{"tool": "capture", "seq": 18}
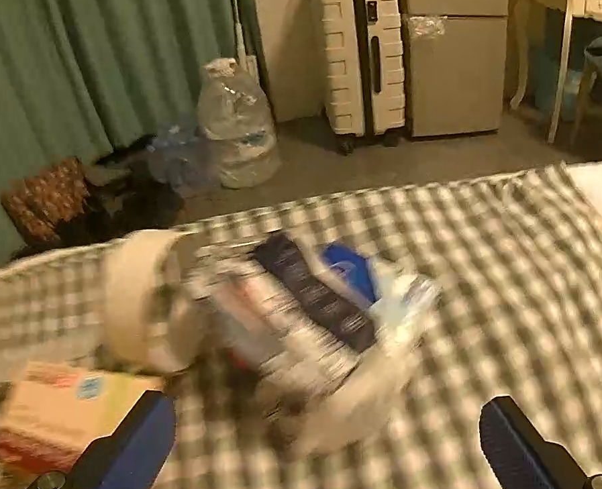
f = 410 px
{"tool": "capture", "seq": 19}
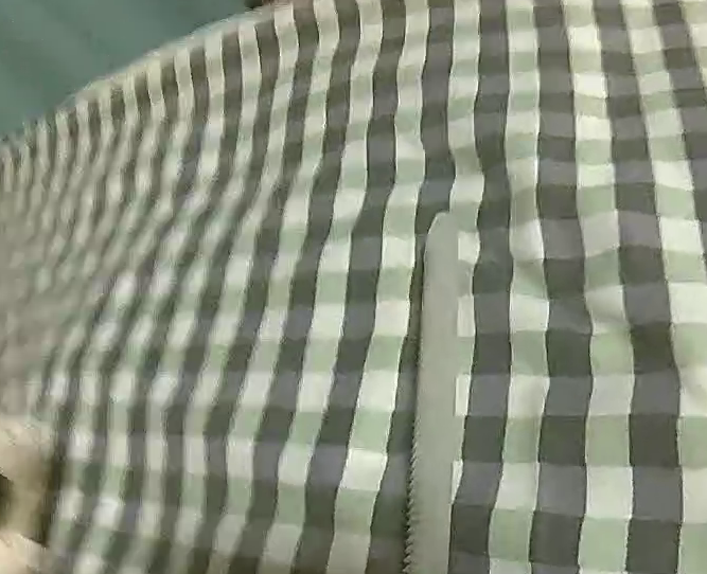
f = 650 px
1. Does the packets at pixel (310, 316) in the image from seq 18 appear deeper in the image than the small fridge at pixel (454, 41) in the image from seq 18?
no
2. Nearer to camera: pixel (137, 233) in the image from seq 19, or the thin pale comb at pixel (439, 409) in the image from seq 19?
the thin pale comb at pixel (439, 409) in the image from seq 19
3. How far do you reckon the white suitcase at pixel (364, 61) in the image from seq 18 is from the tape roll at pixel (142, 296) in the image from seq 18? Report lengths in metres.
1.30 meters
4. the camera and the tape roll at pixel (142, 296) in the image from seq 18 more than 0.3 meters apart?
no
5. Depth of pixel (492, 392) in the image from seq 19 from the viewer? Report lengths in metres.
0.16 meters
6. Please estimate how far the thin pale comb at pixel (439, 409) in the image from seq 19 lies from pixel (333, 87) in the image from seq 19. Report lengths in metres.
0.15 meters
